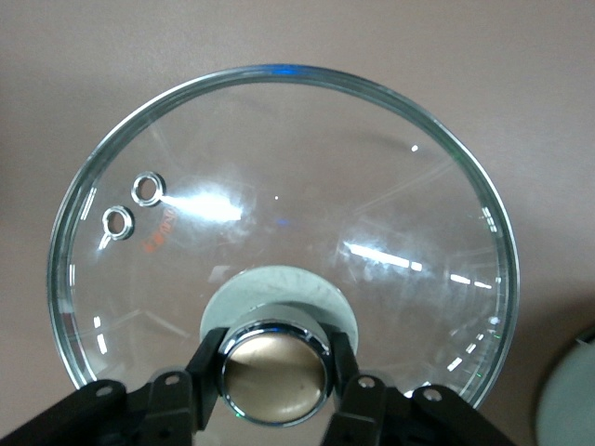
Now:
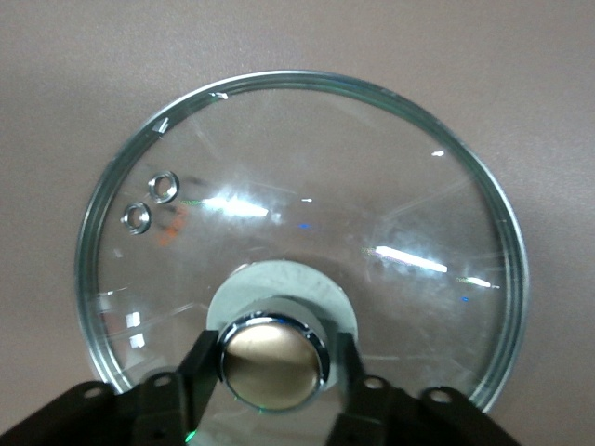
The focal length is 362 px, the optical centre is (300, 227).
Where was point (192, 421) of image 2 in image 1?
on the gripper
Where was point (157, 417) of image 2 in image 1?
on the gripper
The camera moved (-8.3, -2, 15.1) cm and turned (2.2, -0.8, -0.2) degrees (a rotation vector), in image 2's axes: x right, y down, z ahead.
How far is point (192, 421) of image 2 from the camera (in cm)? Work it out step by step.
In image 1: it moves with the camera, so can't triangulate
Depth by eye ≈ 11.9 cm
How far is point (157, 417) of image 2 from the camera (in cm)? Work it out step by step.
In image 1: it moves with the camera, so can't triangulate
Depth by eye ≈ 9.0 cm
